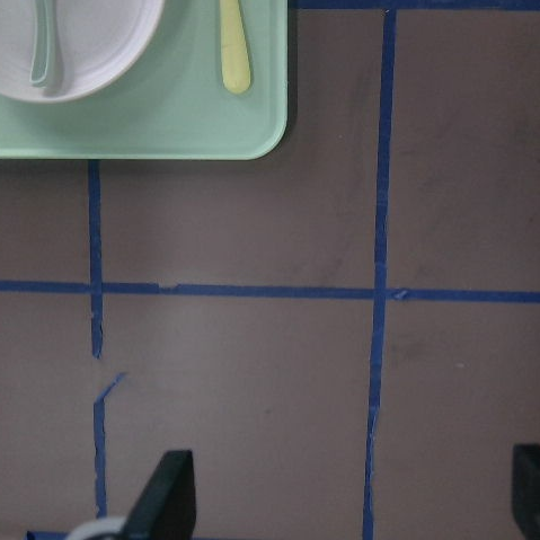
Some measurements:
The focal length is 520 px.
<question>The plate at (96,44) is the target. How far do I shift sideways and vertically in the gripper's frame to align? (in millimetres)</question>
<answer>left 185 mm, up 210 mm</answer>
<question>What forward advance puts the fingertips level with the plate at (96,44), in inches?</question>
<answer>roughly 10.9 in</answer>
